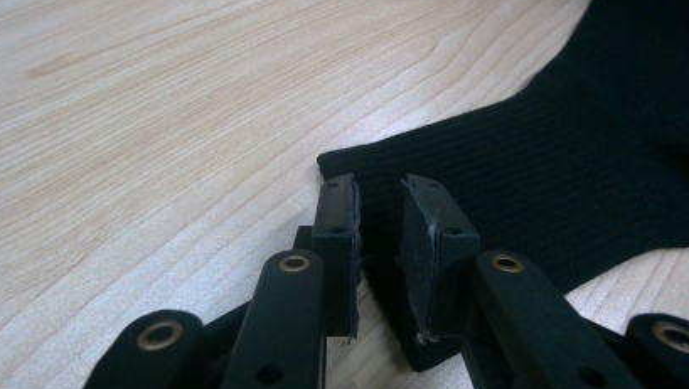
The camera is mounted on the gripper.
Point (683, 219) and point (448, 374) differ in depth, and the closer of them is point (448, 374).
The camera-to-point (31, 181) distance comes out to 13.2 cm.
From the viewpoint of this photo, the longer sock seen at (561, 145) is 14.0 cm away.
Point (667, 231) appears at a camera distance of 12.5 cm.
